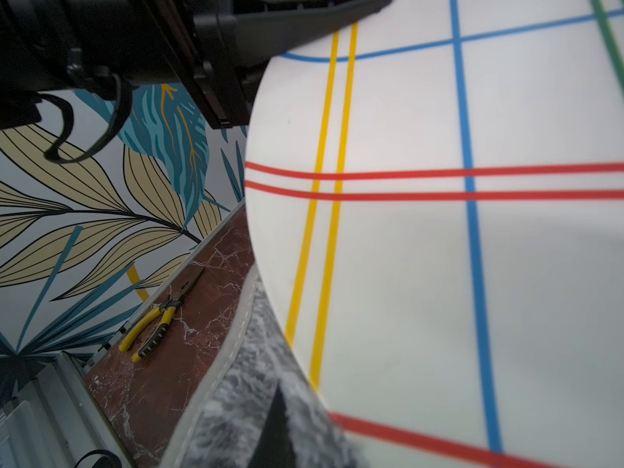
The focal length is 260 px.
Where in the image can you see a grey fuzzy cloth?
[235,397]

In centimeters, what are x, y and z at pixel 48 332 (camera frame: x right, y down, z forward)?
(-42.1, 14.6, 40.8)

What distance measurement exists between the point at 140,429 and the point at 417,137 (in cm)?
43.8

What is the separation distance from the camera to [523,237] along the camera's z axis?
0.232ft

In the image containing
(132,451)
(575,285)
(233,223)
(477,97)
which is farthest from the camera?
(233,223)

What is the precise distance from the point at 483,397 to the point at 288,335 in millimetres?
49

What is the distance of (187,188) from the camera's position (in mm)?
535

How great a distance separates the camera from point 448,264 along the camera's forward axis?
7.4 centimetres

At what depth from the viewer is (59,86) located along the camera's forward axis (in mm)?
119

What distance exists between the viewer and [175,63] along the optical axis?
10.8 centimetres

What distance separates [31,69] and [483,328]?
0.630 feet

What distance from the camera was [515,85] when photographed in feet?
0.284

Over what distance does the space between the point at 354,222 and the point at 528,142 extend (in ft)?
0.179

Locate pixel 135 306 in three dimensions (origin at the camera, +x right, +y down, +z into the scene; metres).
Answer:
(-0.352, 0.134, 0.513)

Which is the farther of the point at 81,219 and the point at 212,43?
the point at 81,219

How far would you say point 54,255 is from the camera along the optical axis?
1.272 ft

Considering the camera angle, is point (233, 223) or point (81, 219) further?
point (233, 223)

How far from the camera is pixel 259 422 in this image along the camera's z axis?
0.231 feet
